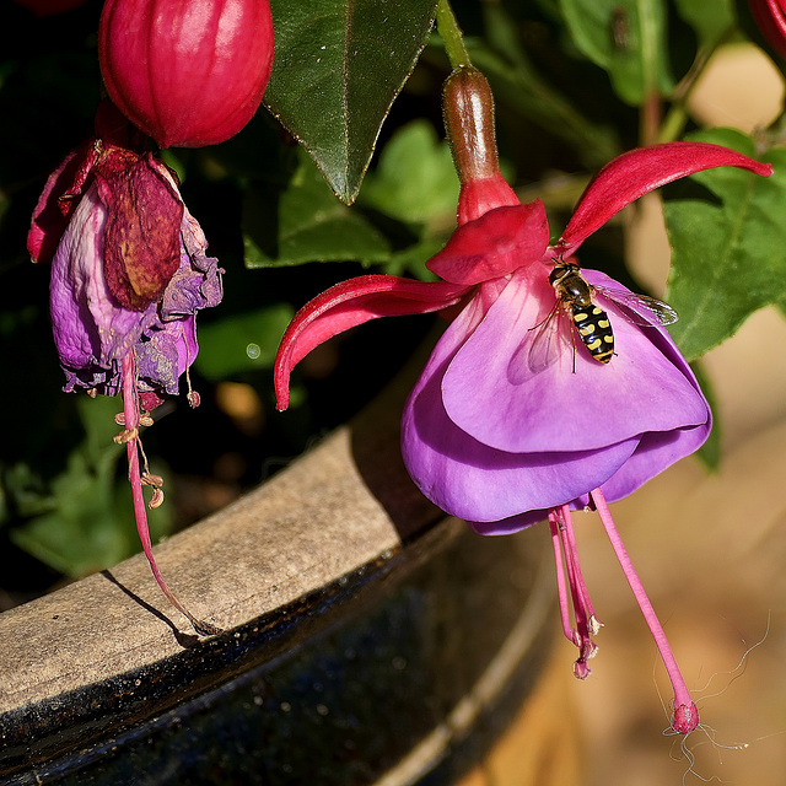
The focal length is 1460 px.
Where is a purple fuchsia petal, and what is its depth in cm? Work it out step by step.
Location: (555, 389)
Endpoints: (450, 365), (705, 402)
Apparent size = sqrt((705 - 450)**2 + (402 - 365)**2) = 258 px
Actual size ~ 2.4 cm
Distance from the camera = focal length * actual size / apparent size = 1460 * 2.4 / 258 = 13.6 cm
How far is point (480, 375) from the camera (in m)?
0.136
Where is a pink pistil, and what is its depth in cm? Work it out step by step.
Location: (138, 484)
Endpoints: (123, 359), (197, 631)
Apparent size = sqrt((197 - 123)**2 + (631 - 359)**2) = 282 px
Actual size ~ 2.6 cm
Distance from the camera = focal length * actual size / apparent size = 1460 * 2.6 / 282 = 13.5 cm
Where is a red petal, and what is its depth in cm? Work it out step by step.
Location: (645, 179)
Endpoints: (559, 243), (733, 150)
Apparent size = sqrt((733 - 559)**2 + (243 - 150)**2) = 197 px
Actual size ~ 1.9 cm
Distance from the camera = focal length * actual size / apparent size = 1460 * 1.9 / 197 = 14.1 cm
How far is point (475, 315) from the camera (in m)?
0.144
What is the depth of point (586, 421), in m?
0.130
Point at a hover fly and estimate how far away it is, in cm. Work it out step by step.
Location: (587, 317)
Endpoints: (531, 329), (662, 301)
Apparent size = sqrt((662 - 531)**2 + (329 - 301)**2) = 134 px
Actual size ~ 1.2 cm
Distance from the camera = focal length * actual size / apparent size = 1460 * 1.2 / 134 = 13.1 cm
